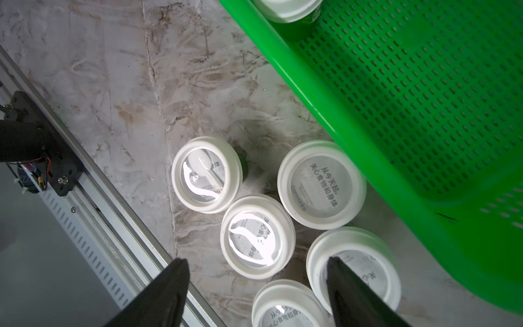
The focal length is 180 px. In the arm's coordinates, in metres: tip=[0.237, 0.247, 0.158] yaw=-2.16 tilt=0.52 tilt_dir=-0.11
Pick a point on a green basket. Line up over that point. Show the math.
Green basket: at (406, 75)
Going straight down, the gripper lands at: (278, 223)
Gap right in the picture ≈ 0.122 m
Gap up in the picture ≈ 0.137 m
Picture right, in the arm's axes = (cos(yaw), sin(yaw)) = (cos(-2.16), sin(-2.16)) = (-0.556, -0.831)
Picture up, in the arm's axes = (-sin(yaw), cos(yaw)) = (0.831, -0.556)
Move = gap right * picture right + gap up * picture up = 0.122 * (-0.556, -0.831) + 0.137 * (0.831, -0.556) = (0.046, -0.178) m
Goal = tip + move = (0.237, 0.247) + (0.046, -0.178) = (0.283, 0.069) m
Distance to move = sqrt(0.046^2 + (-0.178)^2) = 0.184 m
Lined up to begin with (within 0.02 m)? 0.184 >= 0.02, so no
